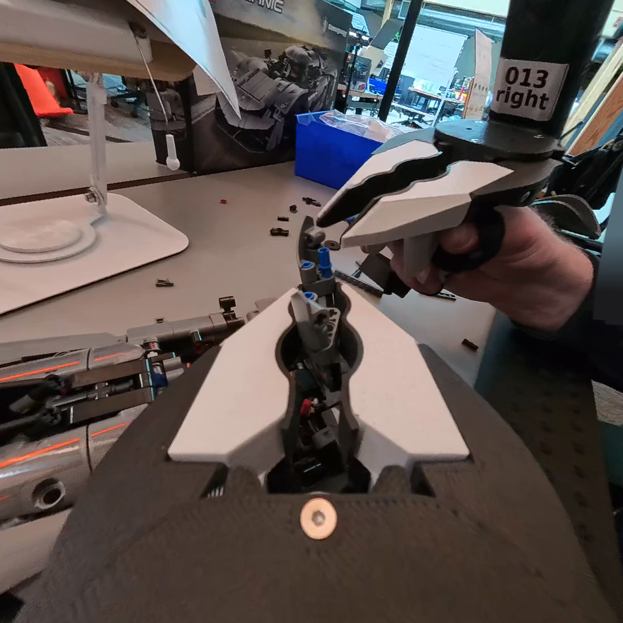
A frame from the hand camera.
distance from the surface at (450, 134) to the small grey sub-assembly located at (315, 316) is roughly sixteen centimetres
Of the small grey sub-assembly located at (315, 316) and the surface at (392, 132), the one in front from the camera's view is the small grey sub-assembly located at (315, 316).
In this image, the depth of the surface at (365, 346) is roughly nine centimetres.
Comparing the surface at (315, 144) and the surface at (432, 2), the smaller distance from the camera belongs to the surface at (315, 144).
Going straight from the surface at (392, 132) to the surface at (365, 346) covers fifty-six centimetres.
